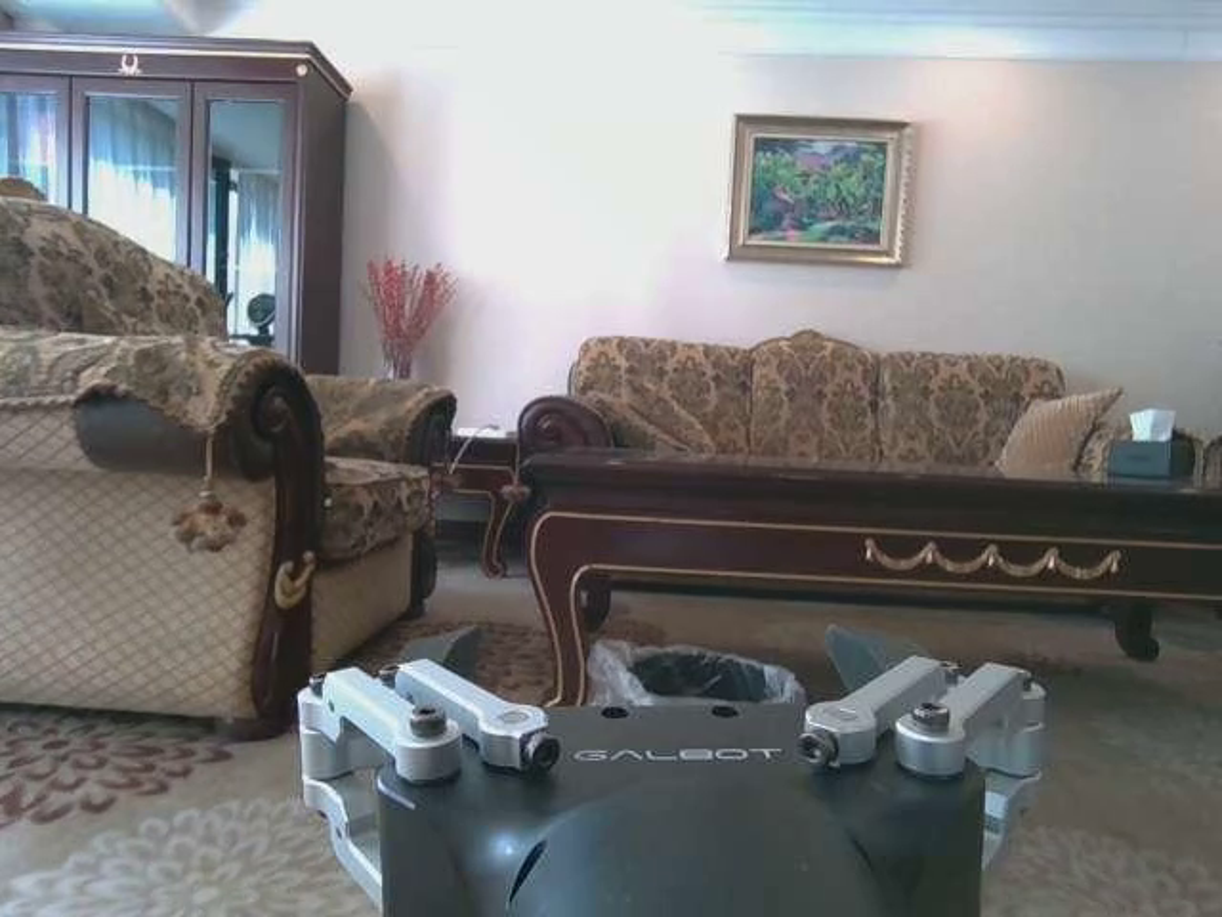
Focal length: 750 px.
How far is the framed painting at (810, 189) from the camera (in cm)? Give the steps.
Real size ≈ 76.8 cm
Opposite edges: (733, 186), (907, 194)
Apparent size = √((907 − 733)² + (194 − 186)²) = 174 px
Depth = focal length × real size ÷ apparent size = 750 × 76.8 ÷ 174 = 331.0 cm
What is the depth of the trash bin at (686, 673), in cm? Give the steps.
Real size ≈ 26.0 cm
Opposite edges: (589, 673), (791, 673)
Apparent size = 791 − 589 = 202 px
Depth = focal length × real size ÷ apparent size = 750 × 26.0 ÷ 202 = 96.5 cm
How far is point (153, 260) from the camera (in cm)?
182.4
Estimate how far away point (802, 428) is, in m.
3.074
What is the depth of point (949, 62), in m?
3.295
